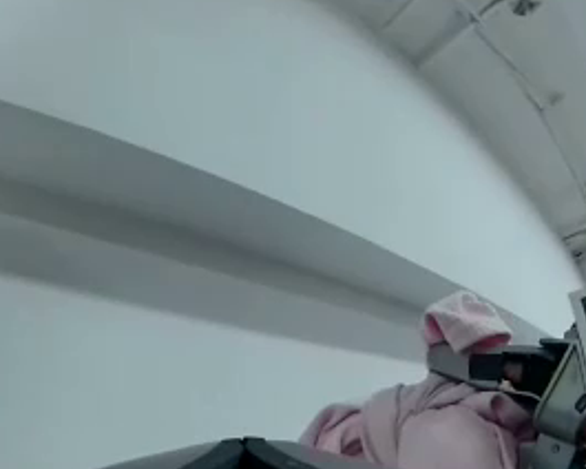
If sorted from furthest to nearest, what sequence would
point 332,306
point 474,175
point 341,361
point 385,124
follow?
point 474,175, point 385,124, point 332,306, point 341,361

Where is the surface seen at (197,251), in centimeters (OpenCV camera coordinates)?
(-16.1, 2.6, 55.1)

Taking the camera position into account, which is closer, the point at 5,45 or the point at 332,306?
the point at 5,45

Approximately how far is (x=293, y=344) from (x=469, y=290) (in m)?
0.511

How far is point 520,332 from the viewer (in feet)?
3.801

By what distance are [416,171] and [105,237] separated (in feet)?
2.720

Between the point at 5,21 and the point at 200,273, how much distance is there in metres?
0.500

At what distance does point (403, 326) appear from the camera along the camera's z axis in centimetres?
83.4

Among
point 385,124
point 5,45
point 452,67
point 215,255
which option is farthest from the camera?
point 452,67

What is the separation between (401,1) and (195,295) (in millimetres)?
1928

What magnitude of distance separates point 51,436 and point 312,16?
56.54 inches

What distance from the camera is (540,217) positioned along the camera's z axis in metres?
2.670

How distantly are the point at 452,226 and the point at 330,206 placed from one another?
0.523m

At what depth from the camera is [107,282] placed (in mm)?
426

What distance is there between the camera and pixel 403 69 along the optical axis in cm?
164.5

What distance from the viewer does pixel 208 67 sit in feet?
1.868

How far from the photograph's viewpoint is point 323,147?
668 millimetres

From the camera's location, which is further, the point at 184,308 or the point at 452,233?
the point at 452,233

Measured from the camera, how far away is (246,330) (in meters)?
0.536

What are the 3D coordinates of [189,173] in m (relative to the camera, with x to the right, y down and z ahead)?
(-0.137, -0.084, 0.434)

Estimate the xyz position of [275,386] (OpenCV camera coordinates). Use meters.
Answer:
(-0.024, 0.251, 0.518)

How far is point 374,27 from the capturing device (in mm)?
1773

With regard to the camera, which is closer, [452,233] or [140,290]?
[140,290]
